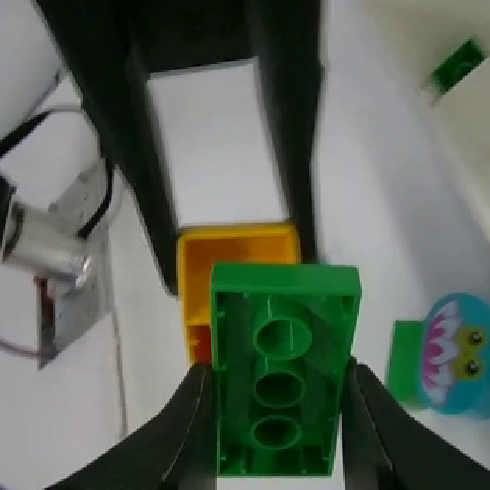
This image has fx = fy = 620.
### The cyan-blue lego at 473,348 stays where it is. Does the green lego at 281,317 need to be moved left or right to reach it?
right

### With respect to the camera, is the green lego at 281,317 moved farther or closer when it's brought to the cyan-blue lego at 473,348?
farther

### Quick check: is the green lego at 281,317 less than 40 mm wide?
yes

